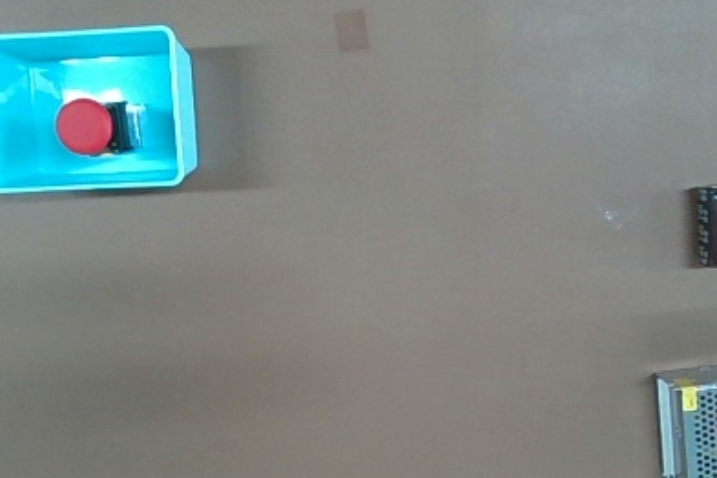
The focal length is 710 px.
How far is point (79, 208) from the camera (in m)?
0.564
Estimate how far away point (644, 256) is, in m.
0.552
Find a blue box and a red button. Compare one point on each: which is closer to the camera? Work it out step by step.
Blue box: at (28, 73), depth: about 54.2 cm
Red button: at (84, 124), depth: about 47.9 cm
Depths: 47.9 < 54.2
Closer: red button
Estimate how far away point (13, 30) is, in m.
0.547
